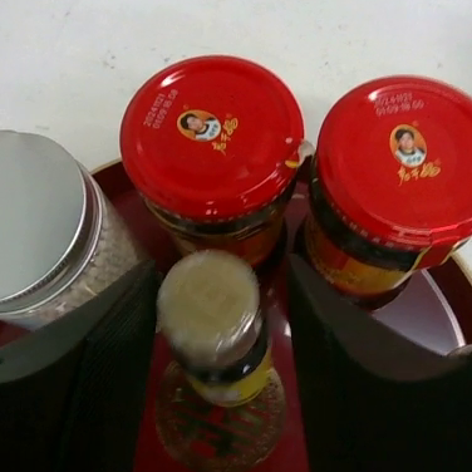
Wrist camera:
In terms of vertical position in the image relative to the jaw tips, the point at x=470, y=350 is further down.
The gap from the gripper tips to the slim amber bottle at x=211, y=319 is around 2 cm.
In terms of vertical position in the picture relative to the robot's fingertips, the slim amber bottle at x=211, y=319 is further down.
